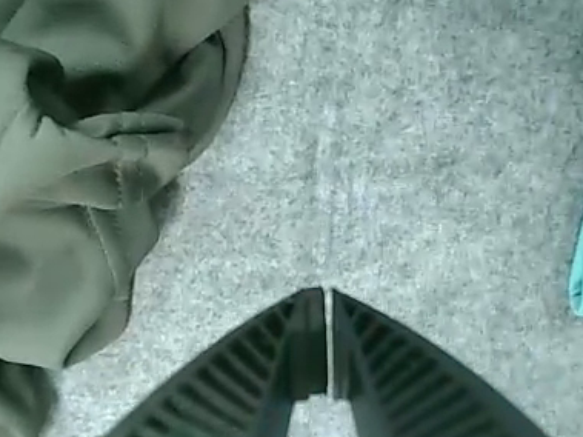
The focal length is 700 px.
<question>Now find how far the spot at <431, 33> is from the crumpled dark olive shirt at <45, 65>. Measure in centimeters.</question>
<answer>They're about 10.0 cm apart.</answer>
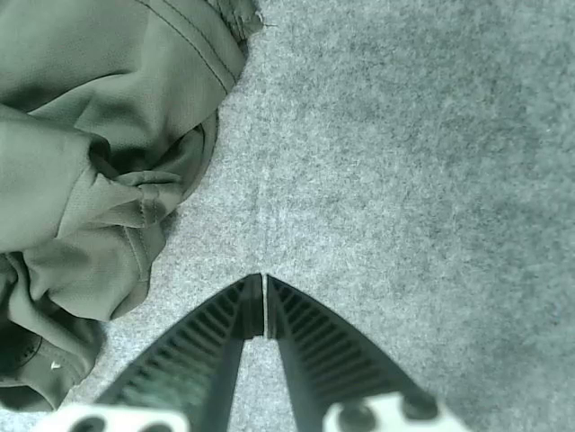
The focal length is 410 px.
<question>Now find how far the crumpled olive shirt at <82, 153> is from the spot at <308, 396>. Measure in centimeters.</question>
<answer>They're about 11.8 cm apart.</answer>
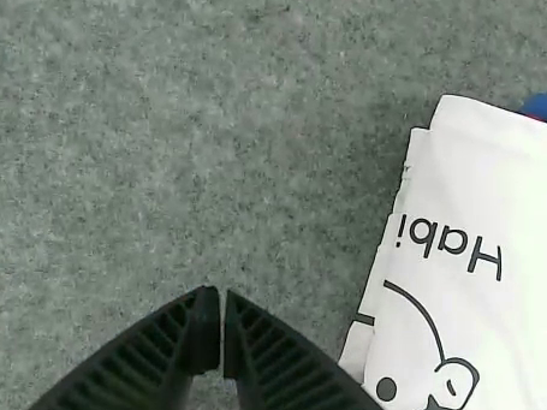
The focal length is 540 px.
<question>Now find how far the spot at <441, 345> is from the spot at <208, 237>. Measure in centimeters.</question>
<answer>They're about 12.8 cm apart.</answer>
